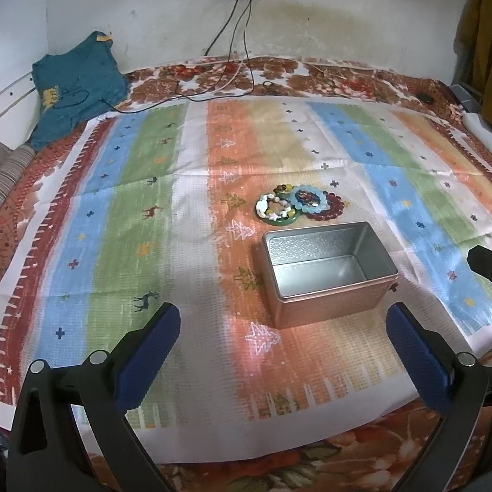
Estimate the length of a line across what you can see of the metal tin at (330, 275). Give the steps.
Physical span ≈ 11.2 cm
Edges: (320, 225), (339, 316)
Apparent span = √((339 - 320)² + (316 - 225)²) = 93 px
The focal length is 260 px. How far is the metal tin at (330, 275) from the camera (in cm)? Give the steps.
Depth = focal length · physical span / apparent span = 260 · 11.2 / 93 = 31.3 cm
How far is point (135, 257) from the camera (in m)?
0.32
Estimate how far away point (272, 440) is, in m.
0.18
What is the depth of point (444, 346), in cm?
7.1
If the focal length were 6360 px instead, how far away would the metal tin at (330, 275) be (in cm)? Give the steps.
Depth = focal length · physical span / apparent span = 6360 · 11.2 / 93 = 765.9 cm
